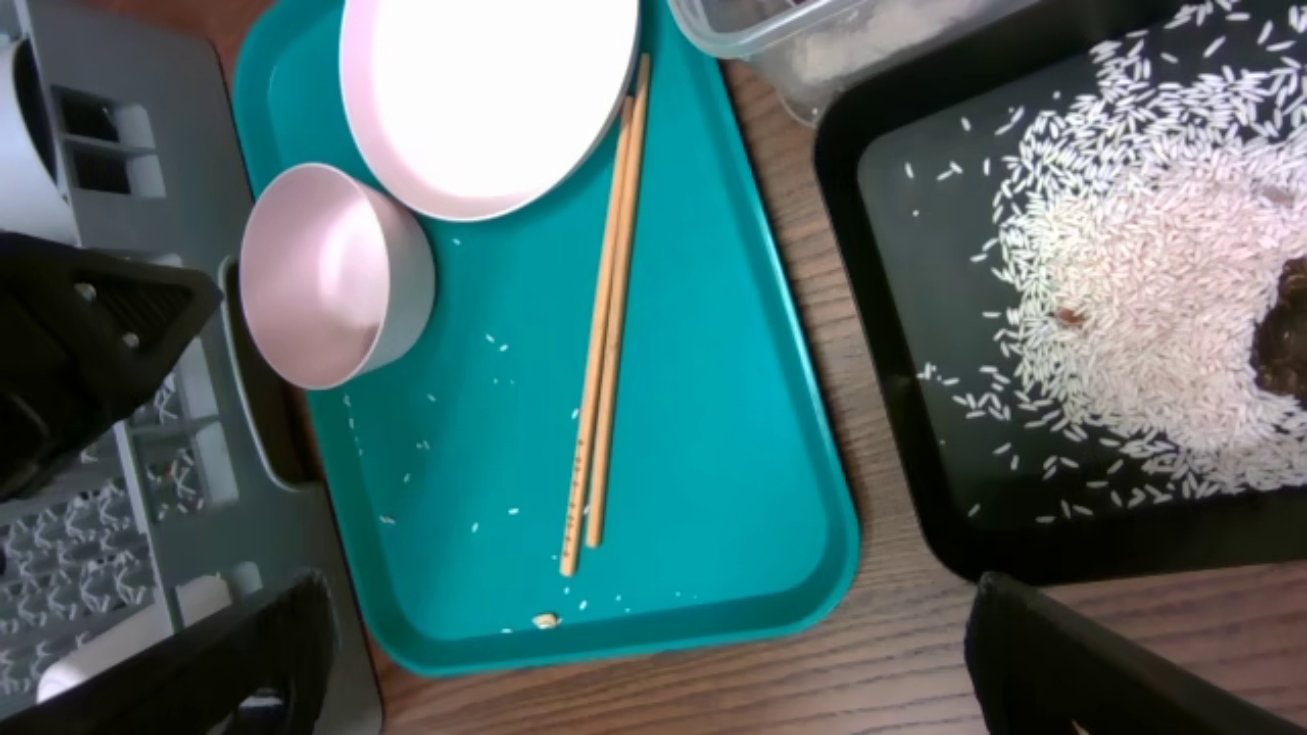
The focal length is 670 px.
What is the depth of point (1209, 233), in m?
0.23
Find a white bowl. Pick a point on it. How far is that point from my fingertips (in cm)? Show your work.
Where the fingertips would meet: at (646, 607), depth ≈ 9.5 cm
White bowl: at (337, 268), depth ≈ 39.5 cm
Ahead = object depth − fingertip depth = 39.5 − 9.5 = 30.0 cm
Right of the fingertips ≈ -18.5 cm
Down from the fingertips ≈ -9.2 cm
Distance = √(ahead² + right² + down²) = √(30.0² + (-18.5)² + (-9.2)²) = 36.4 cm
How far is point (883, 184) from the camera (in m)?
0.27
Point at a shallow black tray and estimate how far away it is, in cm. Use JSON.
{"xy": [1246, 529], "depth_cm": 22.2}
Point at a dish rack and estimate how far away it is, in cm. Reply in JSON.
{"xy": [170, 509], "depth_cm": 35.4}
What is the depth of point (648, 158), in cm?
31.5
